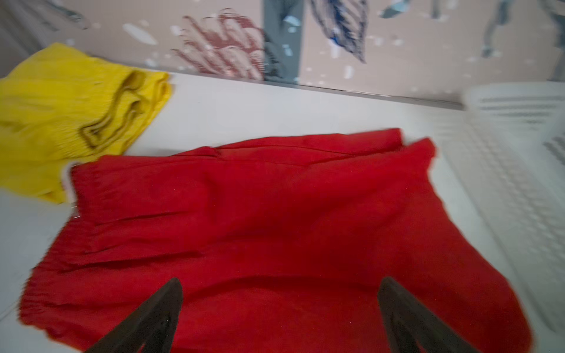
- the spot at (76, 281) → the spot at (384, 299) length (cm): 29.0
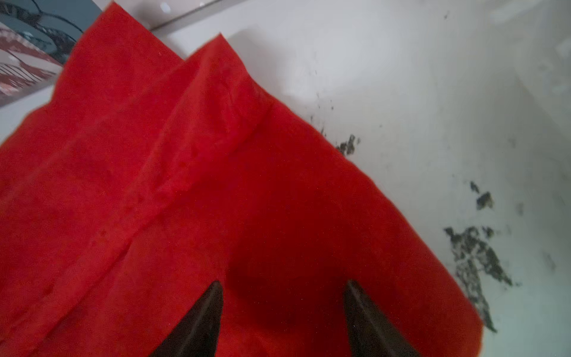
- the spot at (287, 320) → the spot at (355, 33) length (cm): 17.7
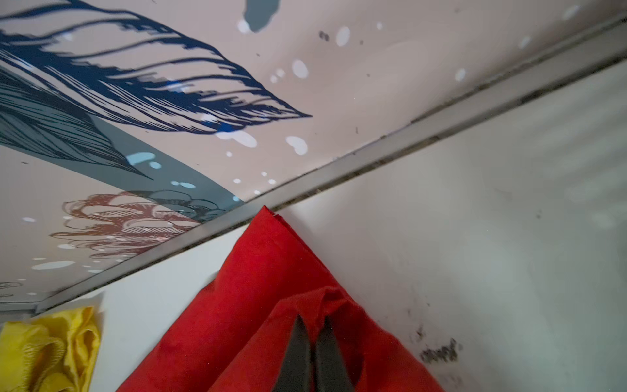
- the spot at (431, 301) → the spot at (99, 170) length (cm): 32.6
